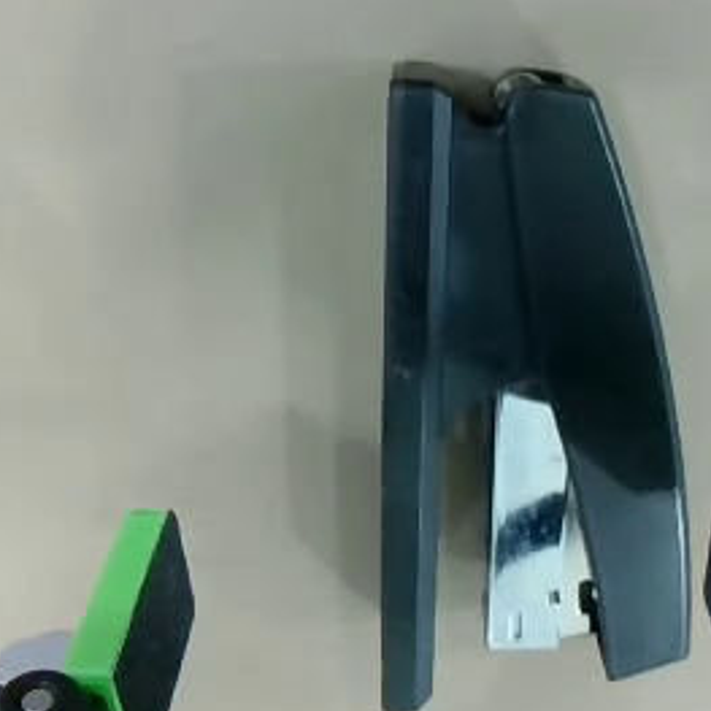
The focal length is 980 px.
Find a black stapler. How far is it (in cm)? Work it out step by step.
Position in the image: (520, 301)
Edges: (385, 387), (669, 387)
Apparent span = 669 - 385 = 284 px
Real span ≈ 4.7 cm
Depth = focal length * real span / apparent span = 980 * 4.7 / 284 = 16.2 cm
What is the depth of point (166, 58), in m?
0.174
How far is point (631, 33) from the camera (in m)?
0.169
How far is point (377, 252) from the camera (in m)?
0.182
